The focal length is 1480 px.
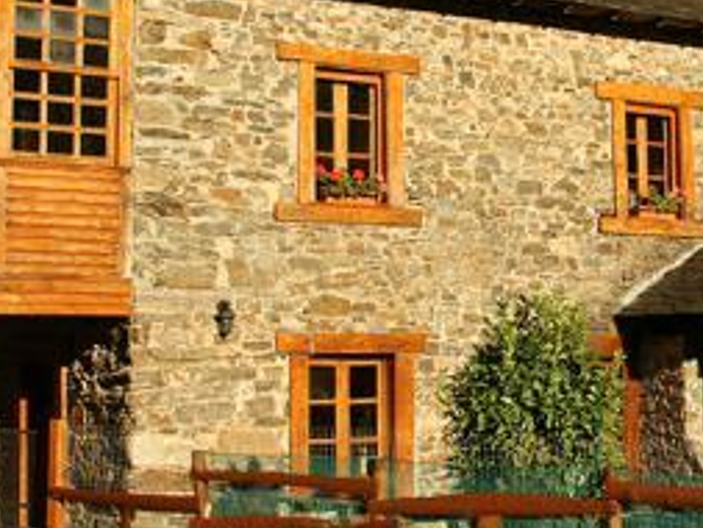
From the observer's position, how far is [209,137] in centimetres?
1445

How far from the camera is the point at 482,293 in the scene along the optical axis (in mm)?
15845

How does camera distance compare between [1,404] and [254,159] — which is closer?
[254,159]

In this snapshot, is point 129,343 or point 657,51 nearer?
point 129,343

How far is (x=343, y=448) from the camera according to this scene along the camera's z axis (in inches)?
595

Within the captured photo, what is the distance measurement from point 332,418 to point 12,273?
3.57m

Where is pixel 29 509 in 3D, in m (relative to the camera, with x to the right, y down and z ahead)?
(-3.61, 2.77, 17.33)

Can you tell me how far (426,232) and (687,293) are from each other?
120 inches

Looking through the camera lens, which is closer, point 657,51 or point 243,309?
point 243,309

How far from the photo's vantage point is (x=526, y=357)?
51.4 ft

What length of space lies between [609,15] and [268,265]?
5.04m

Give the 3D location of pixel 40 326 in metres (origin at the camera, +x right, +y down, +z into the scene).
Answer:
(-3.21, 0.64, 15.86)

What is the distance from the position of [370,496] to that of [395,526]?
28 cm

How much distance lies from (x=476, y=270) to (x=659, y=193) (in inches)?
111

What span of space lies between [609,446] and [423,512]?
5983mm

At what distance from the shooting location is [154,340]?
14028 millimetres

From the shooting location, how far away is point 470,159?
52.2ft

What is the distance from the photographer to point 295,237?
48.7ft

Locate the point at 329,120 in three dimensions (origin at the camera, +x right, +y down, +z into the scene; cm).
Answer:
(-22, -148, 1531)

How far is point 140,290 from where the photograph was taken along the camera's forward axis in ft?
45.9

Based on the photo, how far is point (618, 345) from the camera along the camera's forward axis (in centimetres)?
1655
